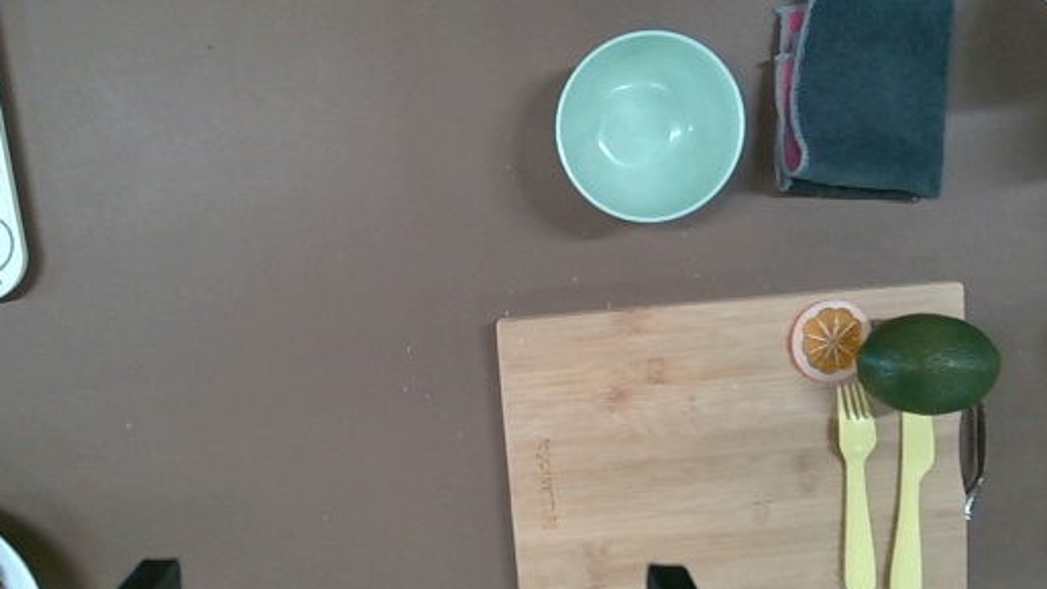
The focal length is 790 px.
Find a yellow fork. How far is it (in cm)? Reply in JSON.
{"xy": [856, 420], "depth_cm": 55.0}
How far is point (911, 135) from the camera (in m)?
0.530
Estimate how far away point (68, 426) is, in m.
0.583
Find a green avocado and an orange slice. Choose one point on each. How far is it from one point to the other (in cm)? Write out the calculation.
Green avocado: at (923, 363), depth ≈ 49.8 cm
Orange slice: at (828, 335), depth ≈ 54.7 cm
Gap across the image ≈ 4.3 cm
Depth gap = 54.7 - 49.8 = 4.9 cm
Straight-line distance = √(gap across the image² + depth gap²) = √(4.3² + 4.9²) = 6.5 cm
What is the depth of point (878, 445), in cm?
55.8
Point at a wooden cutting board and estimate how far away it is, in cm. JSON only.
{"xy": [669, 437], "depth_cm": 56.2}
